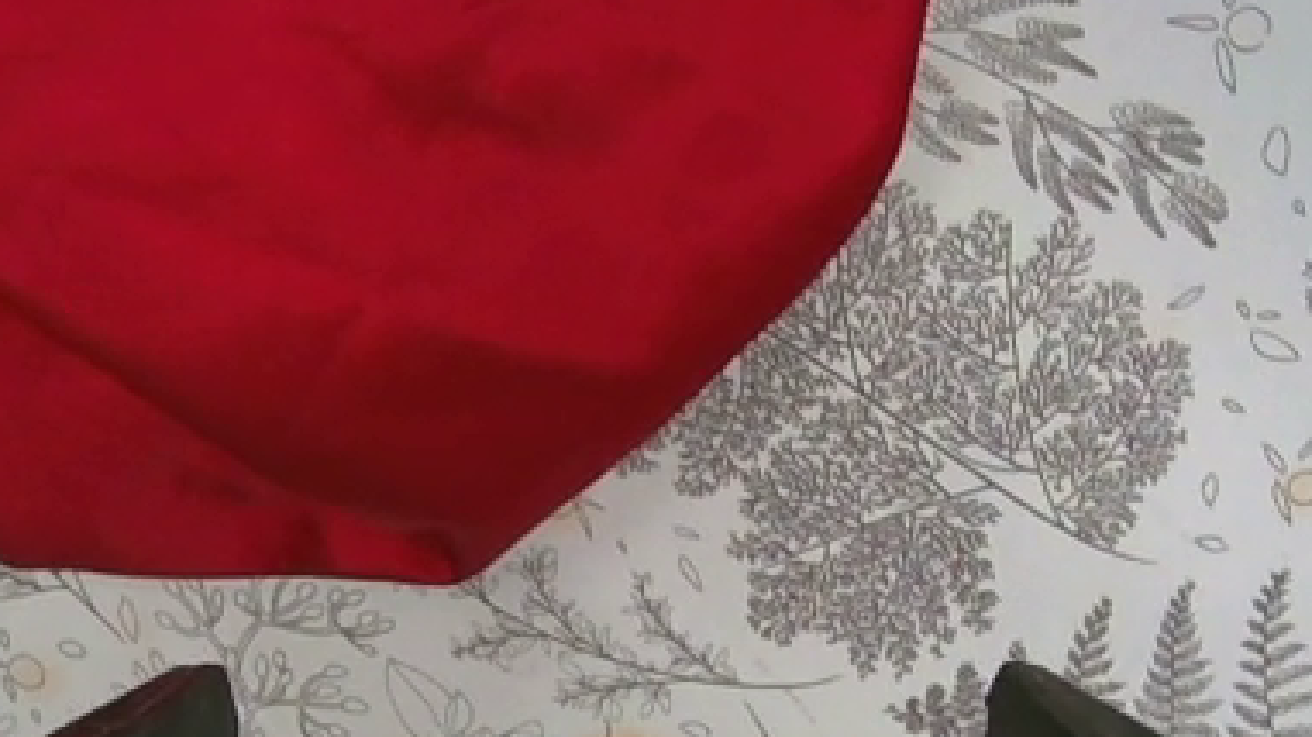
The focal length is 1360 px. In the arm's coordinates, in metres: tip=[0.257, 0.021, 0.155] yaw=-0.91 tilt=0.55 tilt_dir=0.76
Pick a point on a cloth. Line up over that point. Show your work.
Cloth: pixel (321, 91)
Spot straight below the gripper: (649, 424)
Offset right in the picture ≈ -0.055 m
Offset up in the picture ≈ 0.062 m
Picture right, in the arm's axes = (cos(yaw), sin(yaw)) = (cos(-0.91), sin(-0.91)) = (0.614, -0.790)
Picture up, in the arm's axes = (-sin(yaw), cos(yaw)) = (0.790, 0.614)
Move = offset right × picture right + offset up × picture up = -0.055 × (0.614, -0.790) + 0.062 × (0.790, 0.614) = (0.015, 0.082) m
New position = tip + move = (0.257, 0.021) + (0.015, 0.082) = (0.272, 0.103) m
Length of the move = √(0.015² + 0.082²) = 0.083 m
Lined up before the move (within 0.02 m)? 0.083 ≥ 0.02, so no
